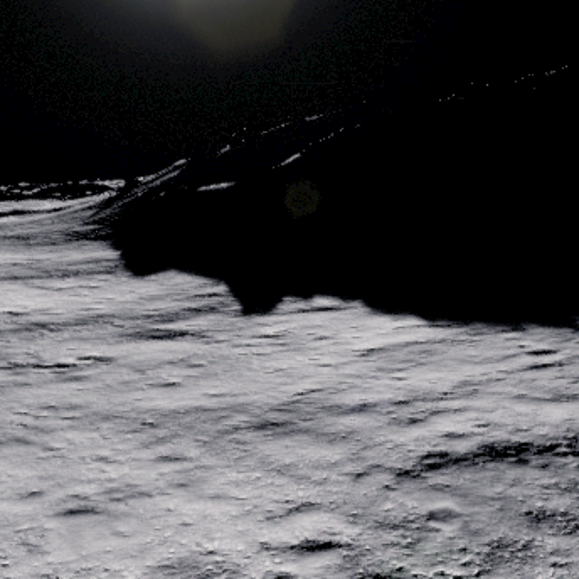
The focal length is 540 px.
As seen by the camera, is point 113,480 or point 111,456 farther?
point 111,456

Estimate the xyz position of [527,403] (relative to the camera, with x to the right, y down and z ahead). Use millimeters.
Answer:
(5337, 2566, 11654)

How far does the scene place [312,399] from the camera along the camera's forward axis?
43.1 ft

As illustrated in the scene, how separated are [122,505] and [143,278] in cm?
2520

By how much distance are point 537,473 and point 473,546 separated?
7.38 ft

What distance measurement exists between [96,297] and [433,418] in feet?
70.6

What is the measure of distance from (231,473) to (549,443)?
19.9 ft

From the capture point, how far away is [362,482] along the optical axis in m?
9.52

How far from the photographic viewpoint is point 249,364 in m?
16.3

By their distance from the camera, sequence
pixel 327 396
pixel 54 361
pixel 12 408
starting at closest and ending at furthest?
pixel 327 396 < pixel 12 408 < pixel 54 361

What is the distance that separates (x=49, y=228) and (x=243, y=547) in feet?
201

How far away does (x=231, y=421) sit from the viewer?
1245cm

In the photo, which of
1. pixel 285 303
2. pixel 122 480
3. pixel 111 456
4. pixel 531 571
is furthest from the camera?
pixel 285 303

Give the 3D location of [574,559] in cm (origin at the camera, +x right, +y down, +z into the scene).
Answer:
(390, 370, 708)

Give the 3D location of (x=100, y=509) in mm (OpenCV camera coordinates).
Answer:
(-3160, 3730, 9382)

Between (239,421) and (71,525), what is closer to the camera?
(71,525)

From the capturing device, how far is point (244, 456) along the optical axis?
1087 centimetres

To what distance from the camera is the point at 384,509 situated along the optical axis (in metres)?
8.71

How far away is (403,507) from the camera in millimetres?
8691

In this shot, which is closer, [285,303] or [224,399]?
[224,399]

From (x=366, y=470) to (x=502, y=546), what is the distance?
2.88 metres

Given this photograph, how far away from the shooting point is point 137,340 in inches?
777

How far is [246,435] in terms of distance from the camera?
11750 mm
